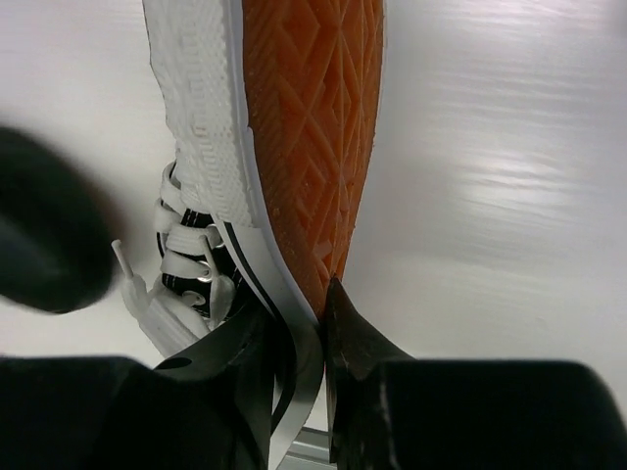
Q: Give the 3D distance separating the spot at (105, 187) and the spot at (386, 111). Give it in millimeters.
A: 153 mm
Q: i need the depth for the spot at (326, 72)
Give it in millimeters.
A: 93 mm
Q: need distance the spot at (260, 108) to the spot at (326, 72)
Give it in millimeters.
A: 25 mm
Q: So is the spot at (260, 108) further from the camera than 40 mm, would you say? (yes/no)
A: yes
